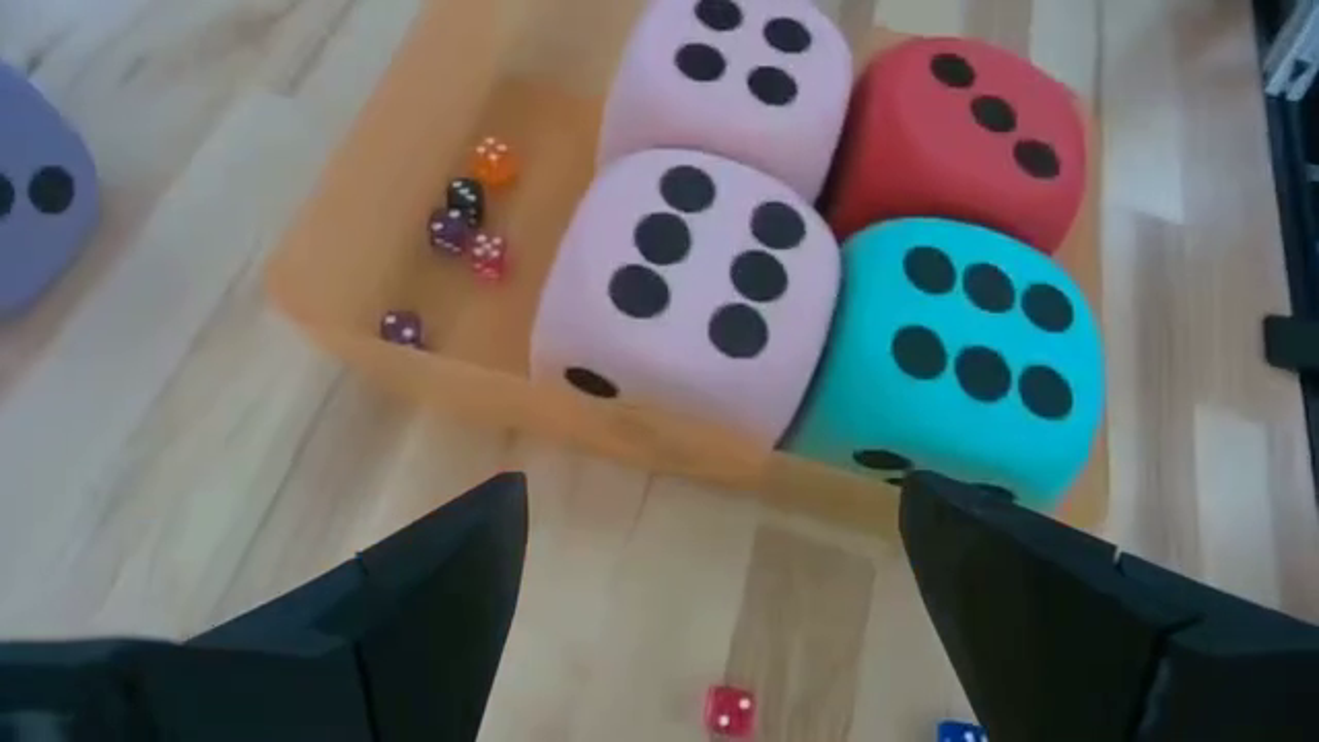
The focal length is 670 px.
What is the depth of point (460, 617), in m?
0.08
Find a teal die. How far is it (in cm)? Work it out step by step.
Position in the image: (959, 378)
Opposite edges: (834, 325), (1102, 400)
Size in pixels = √((1102 - 834)² + (400 - 325)²) = 278 px
Real size ≈ 8.0 cm
Depth = focal length × real size / size in pixels = 670 × 8.0 / 278 = 19.3 cm
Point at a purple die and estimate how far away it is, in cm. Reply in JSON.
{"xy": [48, 172], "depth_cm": 22.8}
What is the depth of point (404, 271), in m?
0.26
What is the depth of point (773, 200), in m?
0.20
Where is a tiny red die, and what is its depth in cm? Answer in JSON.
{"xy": [730, 701], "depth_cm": 21.0}
